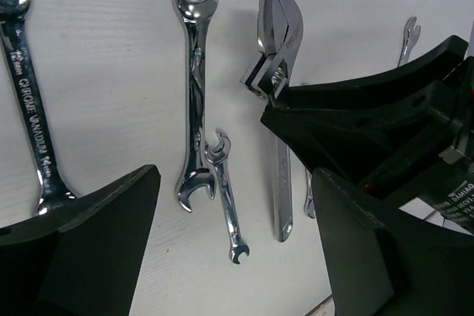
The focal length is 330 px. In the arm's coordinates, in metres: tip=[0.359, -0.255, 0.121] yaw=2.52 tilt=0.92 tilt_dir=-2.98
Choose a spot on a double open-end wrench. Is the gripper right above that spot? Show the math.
Double open-end wrench: at (195, 88)
Where the gripper would land: (140, 130)
Gap right in the image ≈ 0.041 m
Gap up in the image ≈ 0.025 m
Image right, in the arm's axes = (cos(yaw), sin(yaw)) = (cos(2.52), sin(2.52)) = (-0.813, 0.582)
Image up, in the arm's axes = (-sin(yaw), cos(yaw)) = (-0.582, -0.813)
Move = gap right × image right + gap up × image up = 0.041 × (-0.813, 0.582) + 0.025 × (-0.582, -0.813) = (-0.048, 0.004) m
Goal = tip + move = (0.359, -0.255) + (-0.048, 0.004) = (0.311, -0.251) m
Distance to move = √((-0.048)² + 0.004²) = 0.048 m
Lined up (within 0.02 m)? 0.048 ≥ 0.02, so no
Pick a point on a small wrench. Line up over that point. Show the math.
Small wrench: at (225, 202)
Where the gripper would land: (140, 130)
Gap right in the image ≈ 0.069 m
Gap up in the image ≈ -0.076 m
Image right, in the arm's axes = (cos(yaw), sin(yaw)) = (cos(2.52), sin(2.52)) = (-0.813, 0.582)
Image up, in the arm's axes = (-sin(yaw), cos(yaw)) = (-0.582, -0.813)
Move = gap right × image right + gap up × image up = 0.069 × (-0.813, 0.582) + (-0.076) × (-0.582, -0.813) = (-0.012, 0.102) m
Goal = tip + move = (0.359, -0.255) + (-0.012, 0.102) = (0.347, -0.153) m
Distance to move = √((-0.012)² + 0.102²) = 0.103 m
Already lined up (within 0.02 m)? 0.103 ≥ 0.02, so no
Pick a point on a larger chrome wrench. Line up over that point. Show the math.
Larger chrome wrench: at (28, 97)
Where the gripper would land: (140, 130)
Gap right in the image ≈ -0.060 m
Gap up in the image ≈ 0.030 m
Image right, in the arm's axes = (cos(yaw), sin(yaw)) = (cos(2.52), sin(2.52)) = (-0.813, 0.582)
Image up, in the arm's axes = (-sin(yaw), cos(yaw)) = (-0.582, -0.813)
Move = gap right × image right + gap up × image up = -0.060 × (-0.813, 0.582) + 0.030 × (-0.582, -0.813) = (0.031, -0.059) m
Goal = tip + move = (0.359, -0.255) + (0.031, -0.059) = (0.390, -0.314) m
Distance to move = √(0.031² + (-0.059)²) = 0.067 m
Already lined up (within 0.02 m)? 0.067 ≥ 0.02, so no
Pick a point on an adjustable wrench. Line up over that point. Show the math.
Adjustable wrench: at (278, 55)
Where the gripper would land: (140, 130)
Gap right in the image ≈ 0.078 m
Gap up in the image ≈ 0.049 m
Image right, in the arm's axes = (cos(yaw), sin(yaw)) = (cos(2.52), sin(2.52)) = (-0.813, 0.582)
Image up, in the arm's axes = (-sin(yaw), cos(yaw)) = (-0.582, -0.813)
Move = gap right × image right + gap up × image up = 0.078 × (-0.813, 0.582) + 0.049 × (-0.582, -0.813) = (-0.092, 0.006) m
Goal = tip + move = (0.359, -0.255) + (-0.092, 0.006) = (0.267, -0.249) m
Distance to move = √((-0.092)² + 0.006²) = 0.092 m
Already lined up (within 0.02 m)? 0.092 ≥ 0.02, so no
